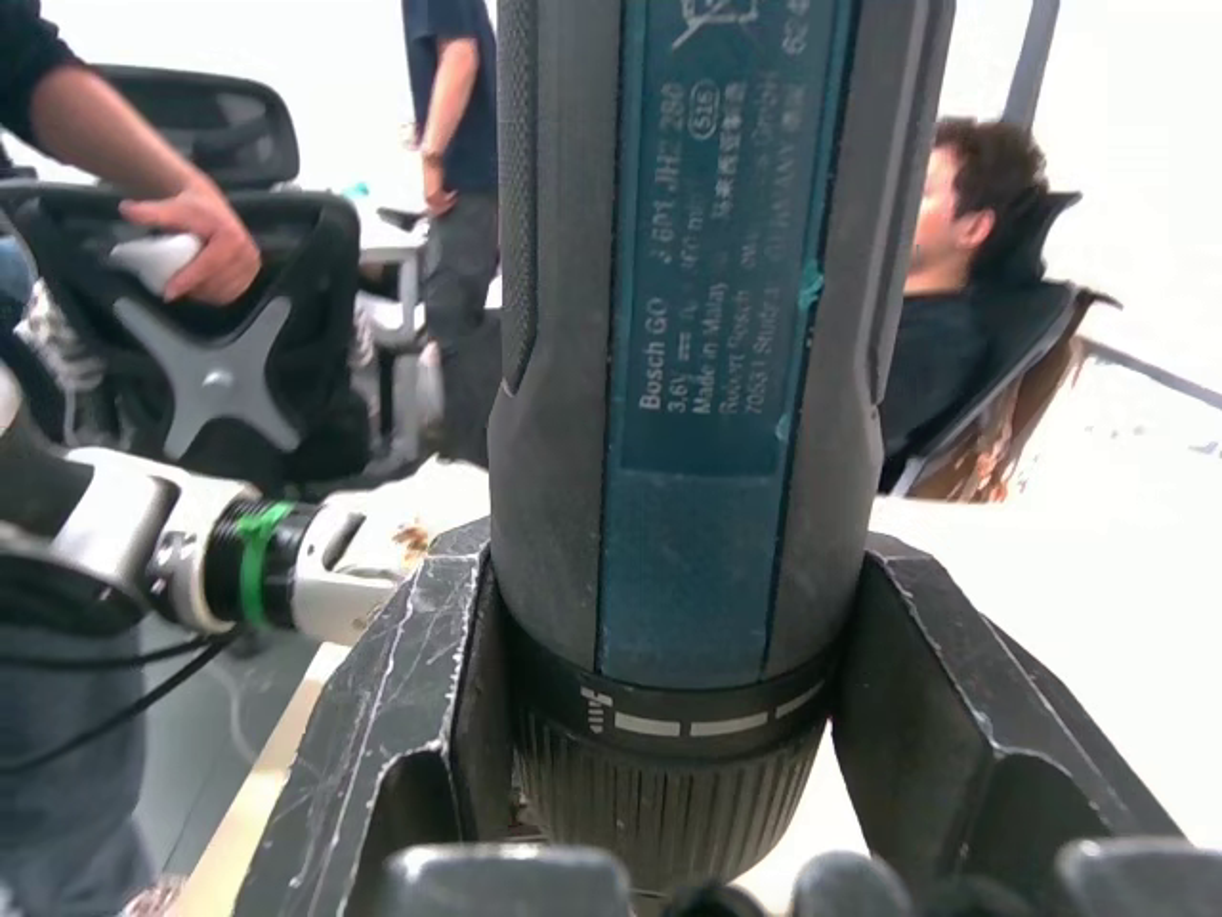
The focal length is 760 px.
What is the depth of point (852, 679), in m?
0.078
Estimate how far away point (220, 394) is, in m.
1.228
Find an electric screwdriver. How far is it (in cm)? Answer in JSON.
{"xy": [711, 201], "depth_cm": 5.6}
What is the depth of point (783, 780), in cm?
8.0
